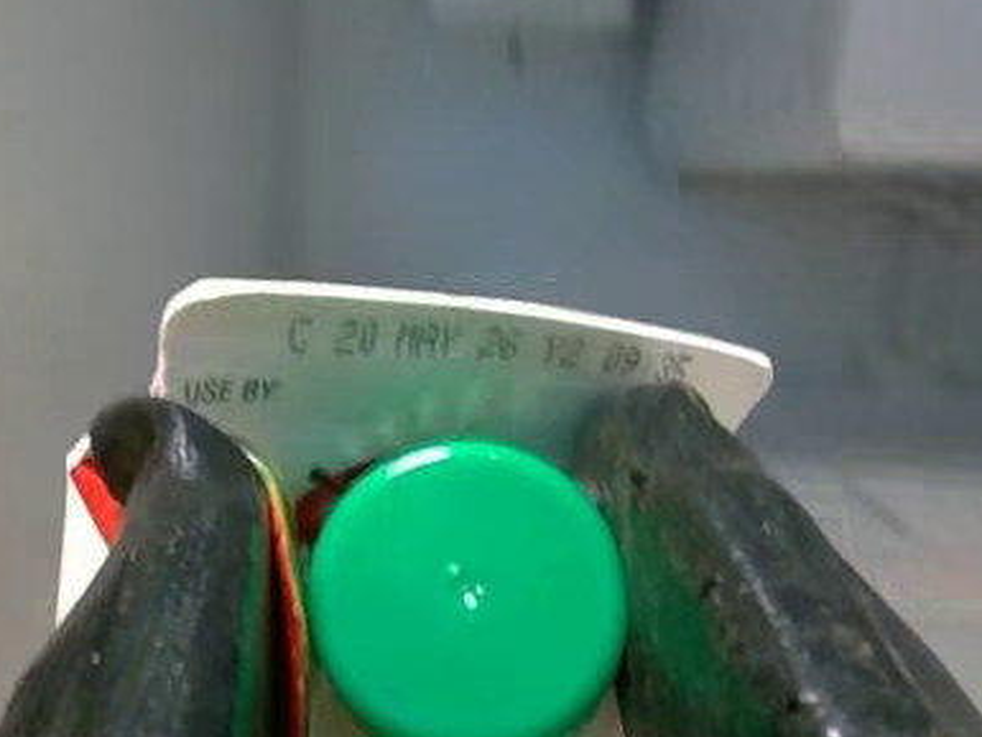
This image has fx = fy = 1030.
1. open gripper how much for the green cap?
Around 2.6 centimetres
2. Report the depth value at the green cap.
Around 8.4 centimetres
